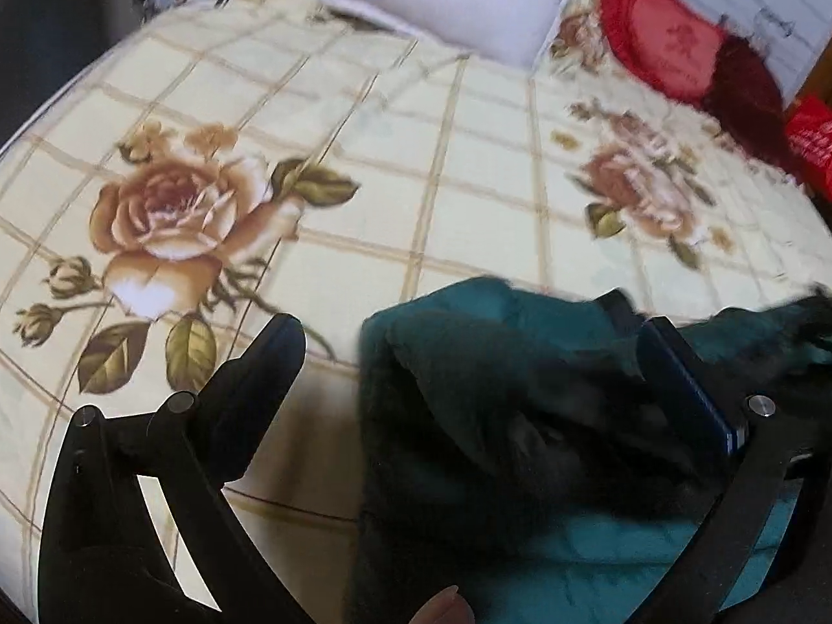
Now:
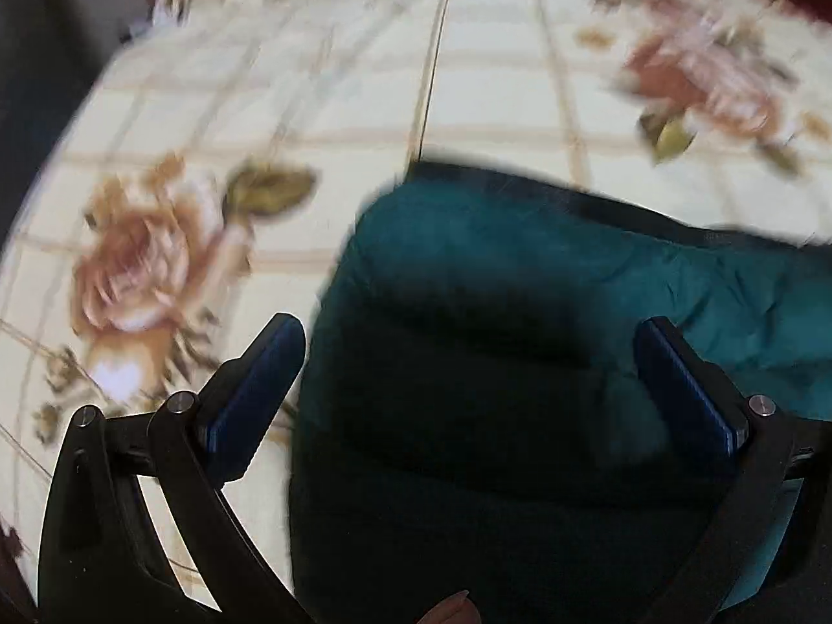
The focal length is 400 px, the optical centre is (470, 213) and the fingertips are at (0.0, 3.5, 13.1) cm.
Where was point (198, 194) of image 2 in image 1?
[247, 167]
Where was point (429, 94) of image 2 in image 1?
[444, 150]
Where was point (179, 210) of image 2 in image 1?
[227, 173]
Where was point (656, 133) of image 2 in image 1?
[598, 218]
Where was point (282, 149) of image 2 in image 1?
[328, 157]
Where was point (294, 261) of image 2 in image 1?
[335, 241]
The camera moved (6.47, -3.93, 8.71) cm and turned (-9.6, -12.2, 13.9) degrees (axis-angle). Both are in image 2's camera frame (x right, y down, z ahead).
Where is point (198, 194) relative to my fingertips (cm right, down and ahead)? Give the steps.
Match in image 1: (247, 167)
Lens distortion: too large to triangulate
Depth by eye ≈ 24.2 cm
Right of the camera ≈ -19.8 cm
Down from the camera ≈ -1.3 cm
Offset = (right, down, depth) - fingertips = (-19.8, -1.3, 24.2) - (0.0, 3.5, 13.1) = (-19.8, -4.8, 11.1) cm
If I closed now, would that point be between the fingertips? no
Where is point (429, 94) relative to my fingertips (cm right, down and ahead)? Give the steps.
Match in image 1: (444, 150)
Lens distortion: small
Corrected for the turn = (444, 150) rotated by (9.6, 12.2, -13.9) degrees = (506, 77)
Parallax in x = 506 - 429 = 77 px
Pixels from centre = 506 - 470 = 36 px
Depth = (focal length · move right - pixels from centre · move ahead) / parallax = (400 · 6.47 - 36 · 8.71) / 77 = (2588 - 313.56) / 77 = 2274.44 / 77 = 29.5 cm
Right of the camera ≈ -3.1 cm
Down from the camera ≈ -9.1 cm
Offset = (right, down, depth) - fingertips = (-3.1, -9.1, 29.5) - (0.0, 3.5, 13.1) = (-3.1, -12.6, 16.4) cm
If I closed now, would that point be between the fingertips? no
